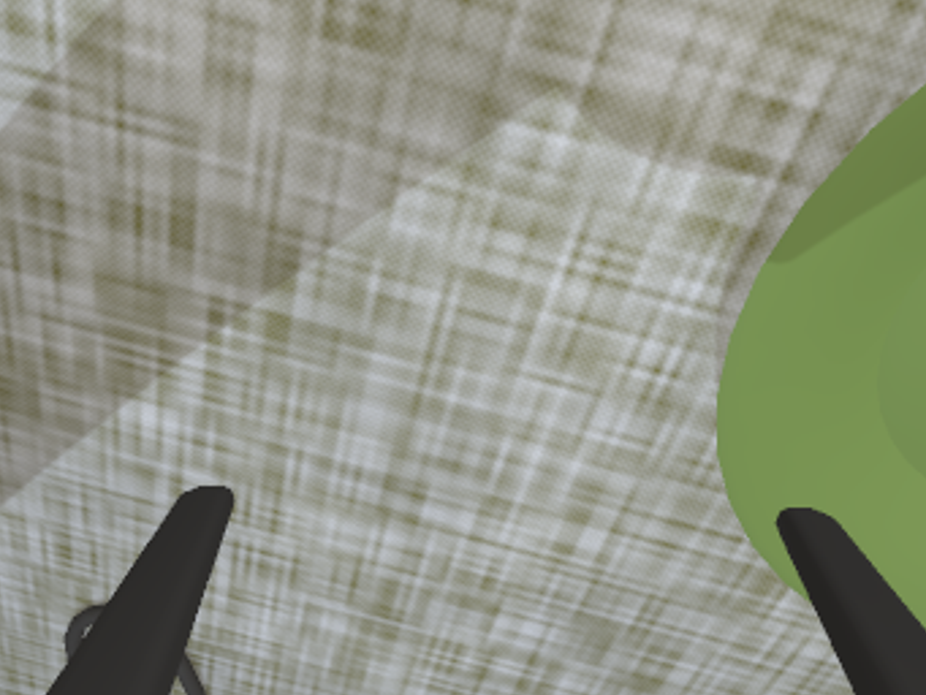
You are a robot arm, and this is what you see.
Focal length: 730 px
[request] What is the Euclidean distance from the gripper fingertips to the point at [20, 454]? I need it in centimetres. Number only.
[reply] 18.8
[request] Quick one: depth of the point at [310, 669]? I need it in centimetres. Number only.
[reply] 26.6
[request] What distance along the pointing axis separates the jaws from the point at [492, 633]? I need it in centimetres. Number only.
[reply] 7.8
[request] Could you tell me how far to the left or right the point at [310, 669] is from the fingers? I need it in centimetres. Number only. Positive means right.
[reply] -5.6
